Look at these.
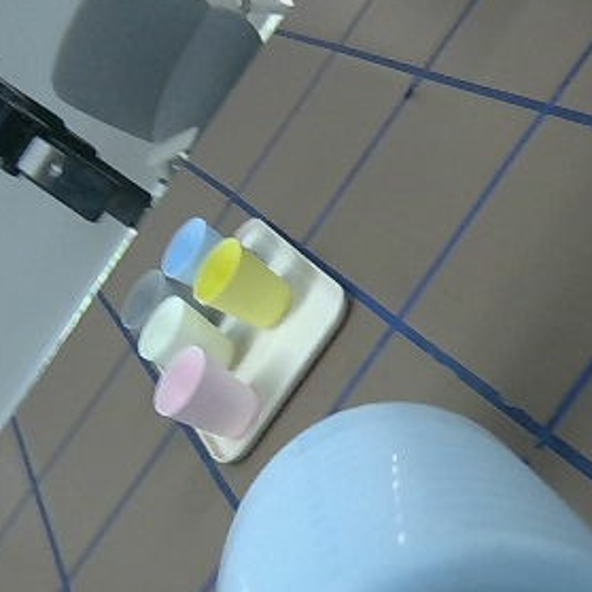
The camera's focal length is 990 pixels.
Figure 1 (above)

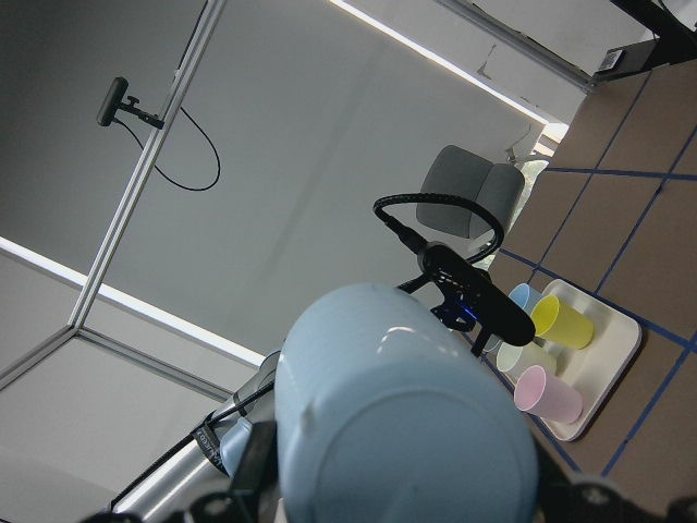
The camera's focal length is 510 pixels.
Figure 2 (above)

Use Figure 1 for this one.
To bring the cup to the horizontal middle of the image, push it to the right.
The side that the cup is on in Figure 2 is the right.
